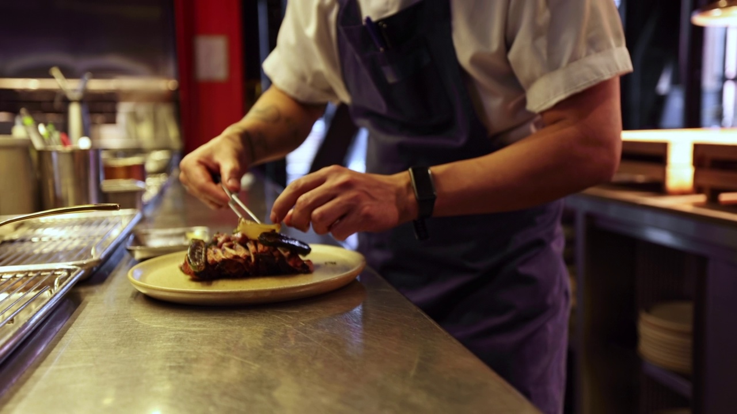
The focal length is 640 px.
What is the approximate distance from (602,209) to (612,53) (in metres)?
1.35

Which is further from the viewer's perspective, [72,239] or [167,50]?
[167,50]

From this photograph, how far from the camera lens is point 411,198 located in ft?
3.35

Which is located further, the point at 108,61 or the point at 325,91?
the point at 108,61

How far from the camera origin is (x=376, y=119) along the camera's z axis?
4.77ft

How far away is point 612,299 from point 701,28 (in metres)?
1.90

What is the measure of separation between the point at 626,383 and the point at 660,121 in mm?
2017

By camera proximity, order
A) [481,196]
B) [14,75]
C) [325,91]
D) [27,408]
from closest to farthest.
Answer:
[27,408] → [481,196] → [325,91] → [14,75]

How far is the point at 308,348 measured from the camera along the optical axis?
2.19 feet

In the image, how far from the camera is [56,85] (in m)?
4.14

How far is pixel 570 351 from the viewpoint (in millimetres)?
2770

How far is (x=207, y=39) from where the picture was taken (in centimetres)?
478

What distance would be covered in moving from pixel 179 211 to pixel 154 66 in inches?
114

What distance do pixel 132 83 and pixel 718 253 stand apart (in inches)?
150

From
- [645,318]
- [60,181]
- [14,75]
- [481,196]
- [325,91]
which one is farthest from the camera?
[14,75]

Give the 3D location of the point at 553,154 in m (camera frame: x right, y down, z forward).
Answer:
(0.31, -0.09, 1.08)

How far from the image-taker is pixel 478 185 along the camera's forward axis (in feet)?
3.49

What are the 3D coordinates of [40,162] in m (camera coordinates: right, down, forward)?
(-0.68, -0.09, 1.31)

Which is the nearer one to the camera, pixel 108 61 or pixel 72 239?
pixel 72 239

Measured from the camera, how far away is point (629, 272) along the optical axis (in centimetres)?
248

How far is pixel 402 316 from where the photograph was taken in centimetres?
78

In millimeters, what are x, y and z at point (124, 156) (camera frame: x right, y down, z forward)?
(-1418, -293, 3705)

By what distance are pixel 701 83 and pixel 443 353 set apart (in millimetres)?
3453
